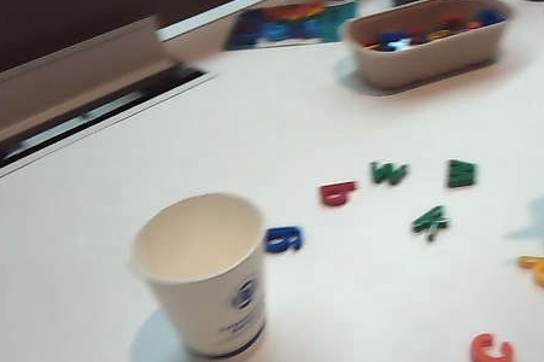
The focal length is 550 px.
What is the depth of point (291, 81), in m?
0.625
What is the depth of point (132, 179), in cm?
50.1
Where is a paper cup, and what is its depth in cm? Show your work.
Location: (197, 254)
Edge pixels: (197, 197), (199, 359)
Apparent span = √((199 − 197)² + (359 − 197)²) = 162 px
Physical span ≈ 9.5 cm
Depth = focal length × physical span / apparent span = 550 × 9.5 / 162 = 32.3 cm
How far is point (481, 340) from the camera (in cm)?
31.9
